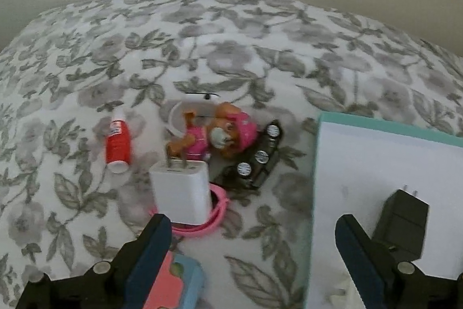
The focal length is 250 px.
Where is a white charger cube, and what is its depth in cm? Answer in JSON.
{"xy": [179, 183], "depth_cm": 16.5}
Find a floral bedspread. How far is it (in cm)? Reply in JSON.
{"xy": [144, 51], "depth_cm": 30.6}
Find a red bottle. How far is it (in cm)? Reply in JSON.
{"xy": [119, 144], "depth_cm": 21.2}
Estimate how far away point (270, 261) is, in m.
0.182
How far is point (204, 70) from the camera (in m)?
0.278
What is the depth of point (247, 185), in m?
0.190
